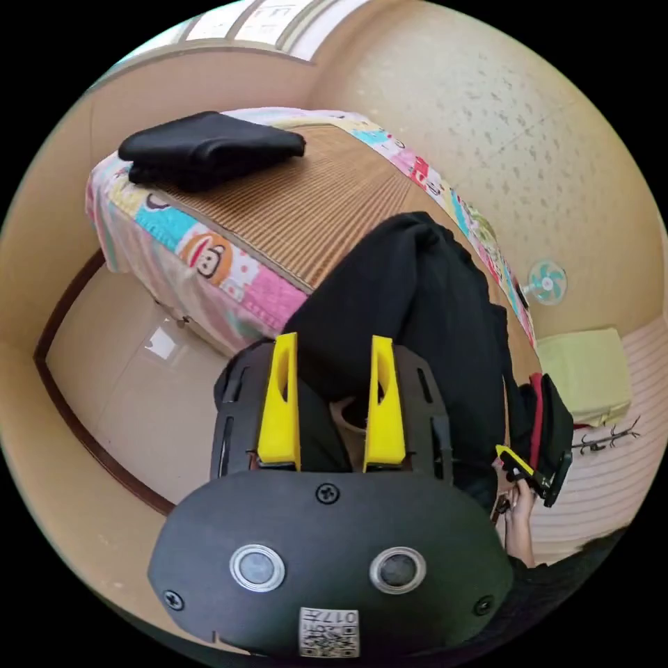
range to the spot at (271, 308) (centimetres): 26.0
the spot at (487, 227) to the spot at (241, 278) straight line (centimetres): 176.6
the spot at (487, 227) or the spot at (206, 274) in front: spot at (206, 274)
the spot at (241, 278) or the spot at (285, 166) farther away: spot at (285, 166)
viewer distance to the spot at (270, 217) (centimetres): 28.8
